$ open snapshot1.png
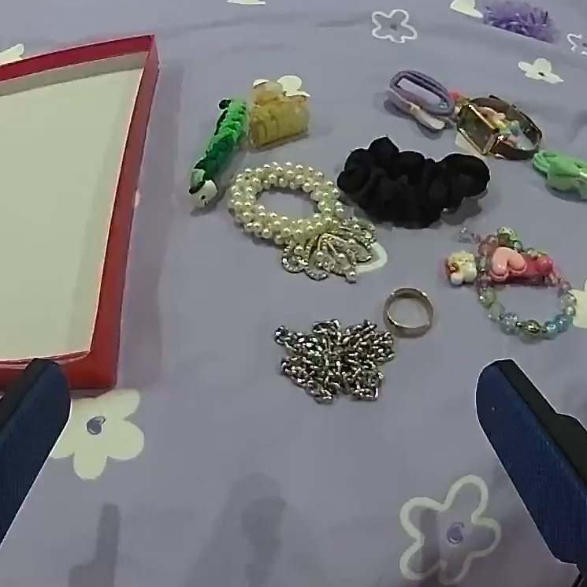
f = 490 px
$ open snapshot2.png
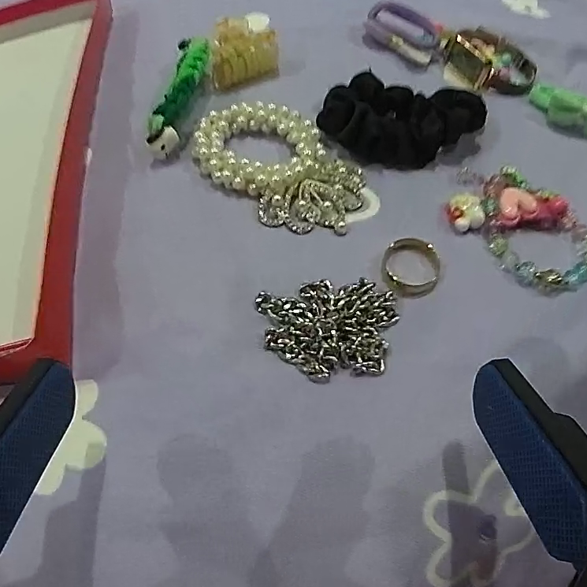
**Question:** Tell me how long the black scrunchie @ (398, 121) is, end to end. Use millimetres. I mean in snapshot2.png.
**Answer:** About 71mm.

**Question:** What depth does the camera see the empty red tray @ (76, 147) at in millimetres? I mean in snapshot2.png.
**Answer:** About 216mm.

